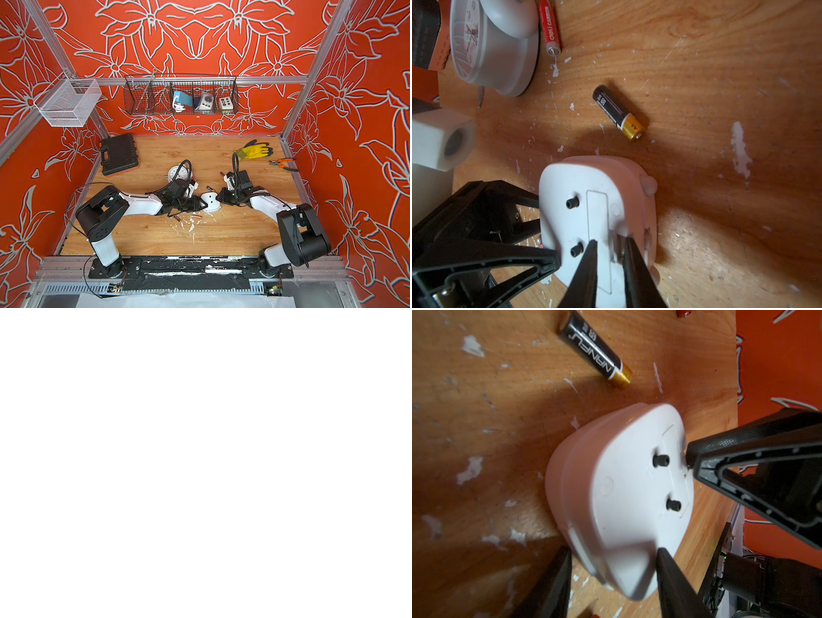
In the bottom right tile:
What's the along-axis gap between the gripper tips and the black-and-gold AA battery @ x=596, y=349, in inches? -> 1.8 in
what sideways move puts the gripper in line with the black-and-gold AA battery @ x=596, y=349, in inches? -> left 0.4 in
